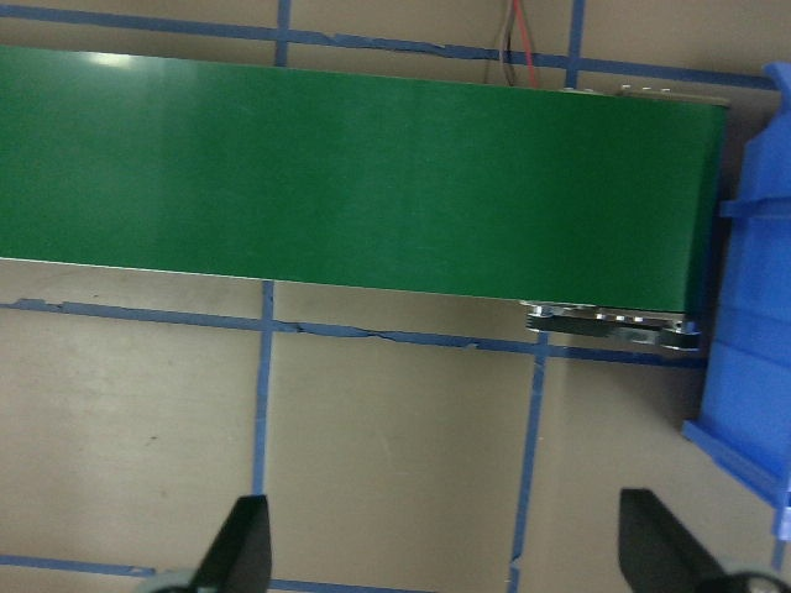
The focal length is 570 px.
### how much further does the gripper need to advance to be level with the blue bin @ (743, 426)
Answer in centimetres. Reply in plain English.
Along the tool axis, the blue bin @ (743, 426) sits beyond the tool tip by 27 centimetres.

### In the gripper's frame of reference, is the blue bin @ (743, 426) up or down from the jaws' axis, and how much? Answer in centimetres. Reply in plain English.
The TCP, moving up or down in the gripper frame to center on the blue bin @ (743, 426), needs to go 7 centimetres down.

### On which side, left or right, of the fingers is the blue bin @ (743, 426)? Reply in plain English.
To grasp the blue bin @ (743, 426), the jaws have to slide right.

